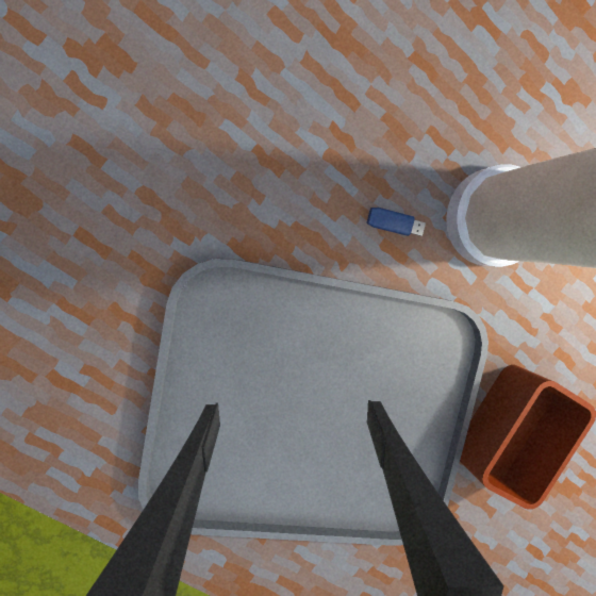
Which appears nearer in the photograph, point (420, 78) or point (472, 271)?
point (420, 78)

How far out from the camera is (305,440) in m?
0.344

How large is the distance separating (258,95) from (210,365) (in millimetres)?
230

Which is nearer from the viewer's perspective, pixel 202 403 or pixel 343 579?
pixel 202 403

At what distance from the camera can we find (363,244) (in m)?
0.329

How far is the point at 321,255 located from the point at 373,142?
0.108 metres

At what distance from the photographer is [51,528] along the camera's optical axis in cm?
111.7

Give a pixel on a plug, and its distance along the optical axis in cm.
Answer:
[395,221], 32.2 cm

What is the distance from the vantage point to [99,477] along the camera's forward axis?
321 mm

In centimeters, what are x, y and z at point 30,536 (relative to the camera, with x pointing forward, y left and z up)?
(111.1, 81.3, -72.6)

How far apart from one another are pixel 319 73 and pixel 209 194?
136mm

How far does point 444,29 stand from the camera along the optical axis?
0.314 metres

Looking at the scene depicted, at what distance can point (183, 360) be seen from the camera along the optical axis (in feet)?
1.035

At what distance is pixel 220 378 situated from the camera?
1.059 feet

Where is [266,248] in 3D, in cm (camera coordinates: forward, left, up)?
(31.6, 2.7, 4.3)

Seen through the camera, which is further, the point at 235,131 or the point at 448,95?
the point at 448,95

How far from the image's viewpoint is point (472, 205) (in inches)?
12.32

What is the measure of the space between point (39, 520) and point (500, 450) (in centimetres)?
135.3

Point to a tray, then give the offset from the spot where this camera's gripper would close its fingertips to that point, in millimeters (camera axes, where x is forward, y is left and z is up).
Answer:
(308, 397), offset (173, -11, -40)
